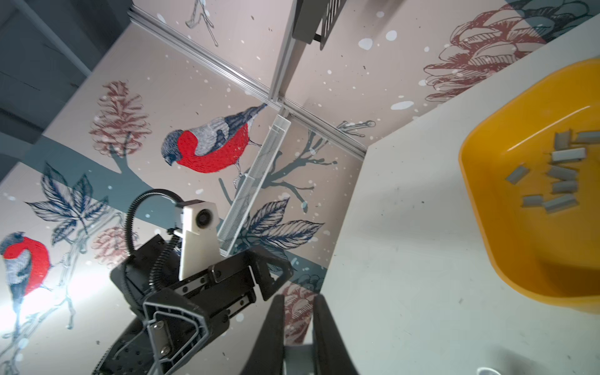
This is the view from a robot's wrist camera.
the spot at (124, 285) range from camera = 26.9 cm.
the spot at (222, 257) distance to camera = 27.6 cm.
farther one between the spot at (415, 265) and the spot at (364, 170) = The spot at (364, 170).
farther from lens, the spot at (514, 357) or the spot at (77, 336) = The spot at (77, 336).
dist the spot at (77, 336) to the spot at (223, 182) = 52.6 cm.
